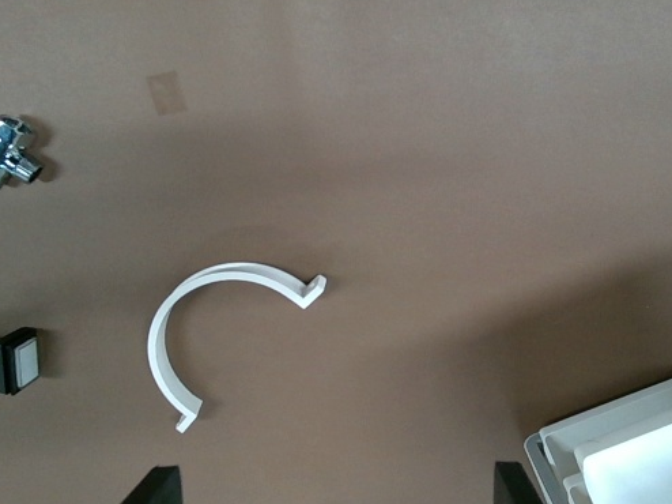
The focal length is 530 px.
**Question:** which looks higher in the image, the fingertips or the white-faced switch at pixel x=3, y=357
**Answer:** the white-faced switch at pixel x=3, y=357

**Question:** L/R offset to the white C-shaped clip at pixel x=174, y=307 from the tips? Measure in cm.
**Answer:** left: 16.7cm

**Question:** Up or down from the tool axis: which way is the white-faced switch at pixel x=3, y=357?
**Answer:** down

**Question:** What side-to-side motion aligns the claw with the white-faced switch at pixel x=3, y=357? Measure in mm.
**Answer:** left: 302mm

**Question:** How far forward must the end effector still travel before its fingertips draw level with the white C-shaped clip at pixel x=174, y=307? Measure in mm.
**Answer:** approx. 302mm

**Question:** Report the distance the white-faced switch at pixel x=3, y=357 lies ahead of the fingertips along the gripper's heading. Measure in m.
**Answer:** approx. 0.272m

